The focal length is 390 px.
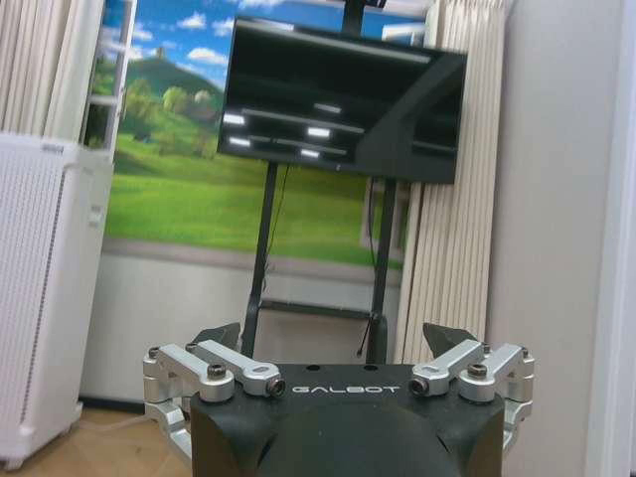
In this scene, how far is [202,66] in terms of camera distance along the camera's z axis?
5.890 ft

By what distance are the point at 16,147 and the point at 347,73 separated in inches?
47.03

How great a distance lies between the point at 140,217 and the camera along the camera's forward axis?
5.746ft

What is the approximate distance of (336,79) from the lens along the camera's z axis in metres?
1.556

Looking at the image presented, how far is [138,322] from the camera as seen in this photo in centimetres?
173.4

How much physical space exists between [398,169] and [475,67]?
62.8 centimetres

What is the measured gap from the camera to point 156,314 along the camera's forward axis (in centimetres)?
173.8

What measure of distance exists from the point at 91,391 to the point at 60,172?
1.024 meters

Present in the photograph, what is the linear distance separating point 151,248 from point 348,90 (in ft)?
3.593

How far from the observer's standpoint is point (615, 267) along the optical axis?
1.038 meters

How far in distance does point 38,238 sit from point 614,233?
5.585 ft

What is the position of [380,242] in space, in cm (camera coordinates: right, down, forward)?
(28.7, 0.3, 168.4)

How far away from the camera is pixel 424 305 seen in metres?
1.648

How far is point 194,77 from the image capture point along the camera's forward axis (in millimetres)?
1791

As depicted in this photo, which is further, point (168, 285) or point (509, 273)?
point (168, 285)

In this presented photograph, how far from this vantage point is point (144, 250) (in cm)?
174.6

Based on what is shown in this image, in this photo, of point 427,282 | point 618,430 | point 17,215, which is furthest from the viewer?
point 427,282

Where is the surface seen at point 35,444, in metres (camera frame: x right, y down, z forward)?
(-0.891, 0.648, 1.236)

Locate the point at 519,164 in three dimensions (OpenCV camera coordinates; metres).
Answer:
(0.843, -0.320, 1.585)

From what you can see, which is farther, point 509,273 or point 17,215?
point 509,273

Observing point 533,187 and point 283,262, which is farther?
point 283,262

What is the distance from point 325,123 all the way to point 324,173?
0.282 meters

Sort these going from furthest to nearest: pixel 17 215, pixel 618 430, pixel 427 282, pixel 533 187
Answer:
pixel 427 282, pixel 533 187, pixel 17 215, pixel 618 430
